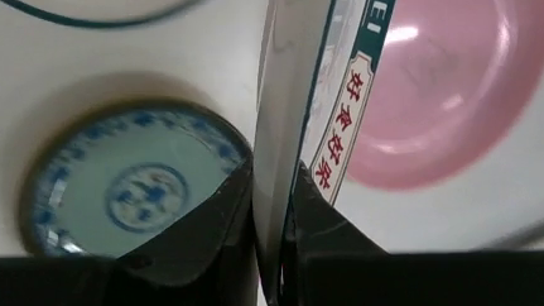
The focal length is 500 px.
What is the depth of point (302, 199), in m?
0.105
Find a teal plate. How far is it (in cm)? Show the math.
Location: (136, 166)
Endpoints: (25, 245), (210, 112)
Size in pixels = sqrt((210 - 25)**2 + (245 - 112)**2) = 228 px
True size ~ 13.5 cm
Distance = focal length * true size / size in pixels = 500 * 13.5 / 228 = 29.6 cm
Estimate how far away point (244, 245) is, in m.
0.088
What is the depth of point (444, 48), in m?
0.382
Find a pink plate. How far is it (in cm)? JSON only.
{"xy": [470, 36], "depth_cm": 38.4}
